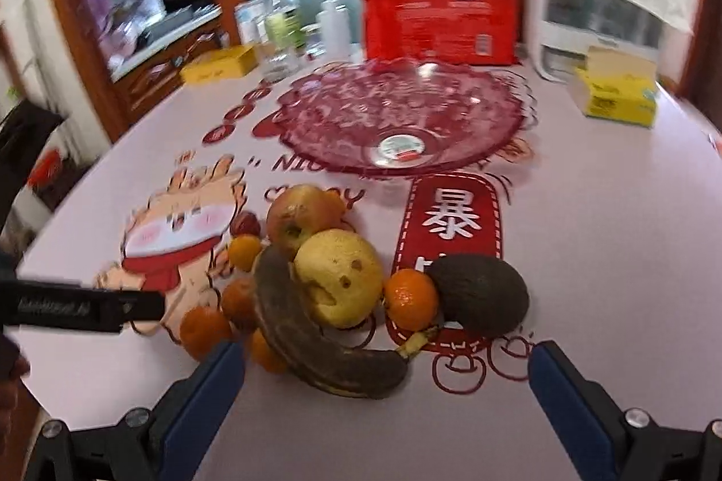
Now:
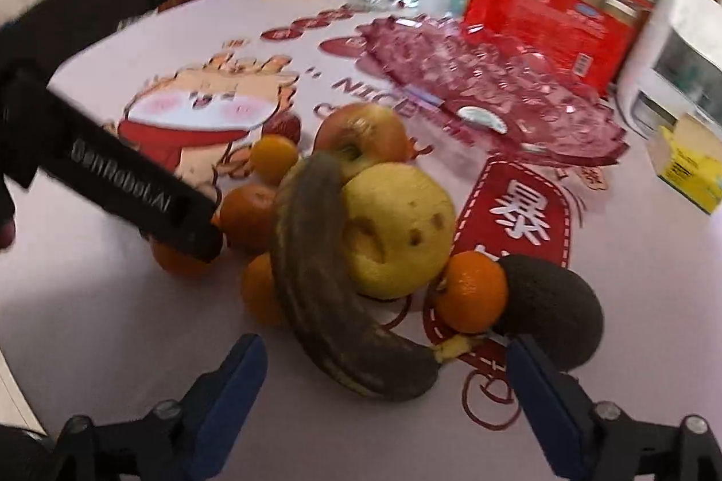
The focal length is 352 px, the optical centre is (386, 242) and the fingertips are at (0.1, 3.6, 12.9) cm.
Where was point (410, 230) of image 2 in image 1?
[339, 278]
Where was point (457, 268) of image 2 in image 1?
[391, 288]
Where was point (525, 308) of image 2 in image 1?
[452, 299]
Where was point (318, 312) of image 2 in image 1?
[297, 352]
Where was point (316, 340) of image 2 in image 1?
[304, 370]
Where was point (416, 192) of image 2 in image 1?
[336, 250]
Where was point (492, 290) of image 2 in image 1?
[423, 295]
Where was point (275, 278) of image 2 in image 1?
[266, 340]
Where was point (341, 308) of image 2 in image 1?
[312, 344]
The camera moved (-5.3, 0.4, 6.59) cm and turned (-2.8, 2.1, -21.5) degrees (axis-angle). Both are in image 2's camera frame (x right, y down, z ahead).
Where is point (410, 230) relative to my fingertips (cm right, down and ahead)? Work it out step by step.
Same point in image 1: (339, 278)
Lens distortion: small
Corrected for the turn = (339, 278) rotated by (2.8, -2.1, 21.5) degrees = (319, 239)
Disparity in x = 319 − 410 = -91 px
Pixels from centre = 319 − 386 = -67 px
Depth = (focal length × move right − pixels from centre × move ahead) / disparity = (352 × (-5.3) − (-67) × 6.59) / (-91) = (-1865.6 − (-441.53)) / (-91) = -1424.07 / (-91) = 15.6 cm
Right of the camera = (x − centre x) × depth / focal length = (410 − 386) × 15.6 / 352 = 1.1 cm
Down from the camera = (y − centre y) × depth / focal length = (230 − 242) × 15.6 / 352 = -0.5 cm
From the fingertips = (right, down, depth) − fingertips = (1.1, -0.5, 15.6) − (0.1, 3.6, 12.9) = (1.0, -4.1, 2.7) cm
Would the fingertips close on that exact spot? no
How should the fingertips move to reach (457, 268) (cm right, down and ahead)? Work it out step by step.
Same point in image 1: (391, 288)
Lens distortion: small
Corrected for the turn = (391, 288) rotated by (2.8, -2.1, 21.5) degrees = (364, 267)
Disparity in x = 364 − 457 = -93 px
Pixels from centre = 364 − 386 = -22 px
Depth = (focal length × move right − pixels from centre × move ahead) / disparity = (352 × (-5.3) − (-22) × 6.59) / (-93) = (-1865.6 − (-144.98)) / (-93) = -1720.62 / (-93) = 18.5 cm
Right of the camera = (x − centre x) × depth / focal length = (457 − 386) × 18.5 / 352 = 3.7 cm
Down from the camera = (y − centre y) × depth / focal length = (268 − 242) × 18.5 / 352 = 1.4 cm
From the fingertips = (right, down, depth) − fingertips = (3.7, 1.4, 18.5) − (0.1, 3.6, 12.9) = (3.6, -2.2, 5.6) cm
Would the fingertips close on that exact spot? no
